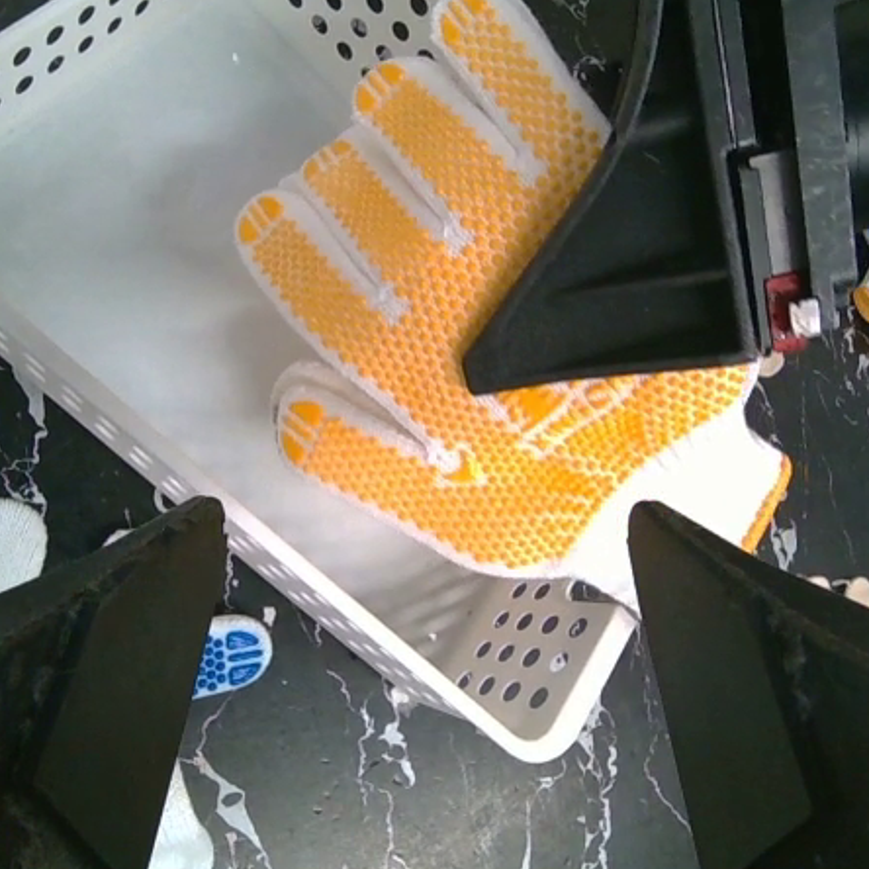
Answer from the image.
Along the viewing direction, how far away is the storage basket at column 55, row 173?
It's about 28.8 centimetres away.

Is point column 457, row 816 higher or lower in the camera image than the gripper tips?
Point column 457, row 816 is lower in the camera image.

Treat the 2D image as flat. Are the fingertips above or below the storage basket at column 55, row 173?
The fingertips appear below the storage basket at column 55, row 173 in the 2D image.

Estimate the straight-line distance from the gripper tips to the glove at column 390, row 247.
About 10.0 centimetres from the glove at column 390, row 247.

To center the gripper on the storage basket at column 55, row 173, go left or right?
Left!

